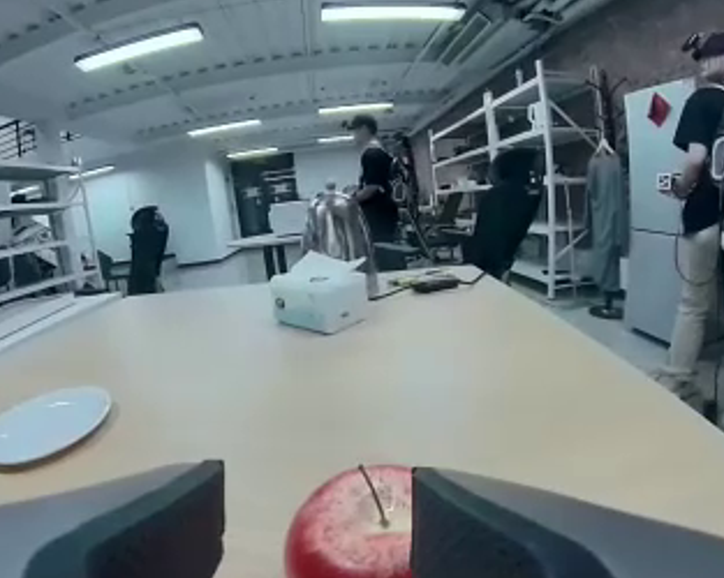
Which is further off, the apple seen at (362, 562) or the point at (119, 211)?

The point at (119, 211).

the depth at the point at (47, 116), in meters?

3.15 meters.

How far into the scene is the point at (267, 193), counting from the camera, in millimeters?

5034 millimeters.

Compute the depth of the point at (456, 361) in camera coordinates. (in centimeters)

39 centimeters.

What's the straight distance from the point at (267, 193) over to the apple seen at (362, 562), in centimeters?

536 centimeters.

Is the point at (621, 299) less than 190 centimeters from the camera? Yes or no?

No.

